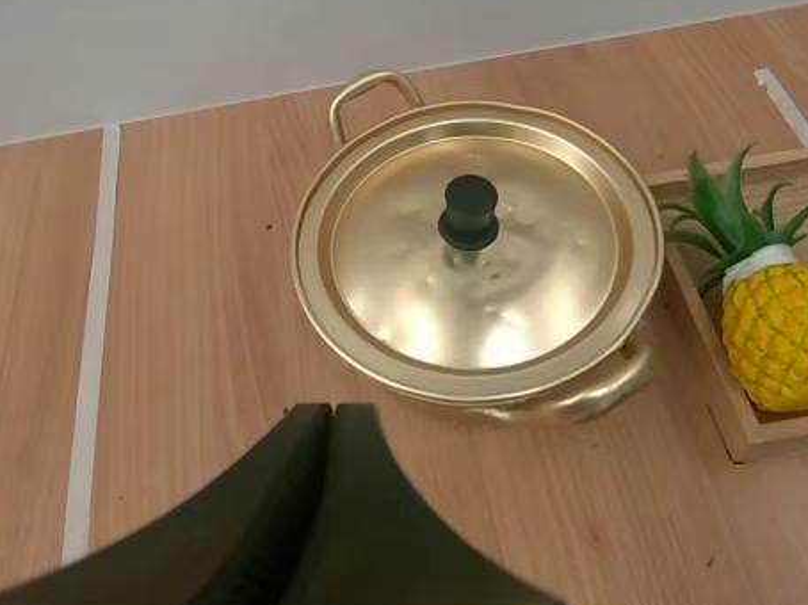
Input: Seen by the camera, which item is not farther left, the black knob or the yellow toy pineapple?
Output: the yellow toy pineapple
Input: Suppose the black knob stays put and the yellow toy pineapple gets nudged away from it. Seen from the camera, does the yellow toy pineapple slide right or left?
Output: right
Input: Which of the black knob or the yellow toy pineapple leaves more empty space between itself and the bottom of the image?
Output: the black knob
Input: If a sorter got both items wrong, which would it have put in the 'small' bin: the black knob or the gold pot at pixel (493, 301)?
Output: the gold pot
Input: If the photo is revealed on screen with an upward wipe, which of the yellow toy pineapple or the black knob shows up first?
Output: the yellow toy pineapple
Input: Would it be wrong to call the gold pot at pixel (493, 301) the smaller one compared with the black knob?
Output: yes
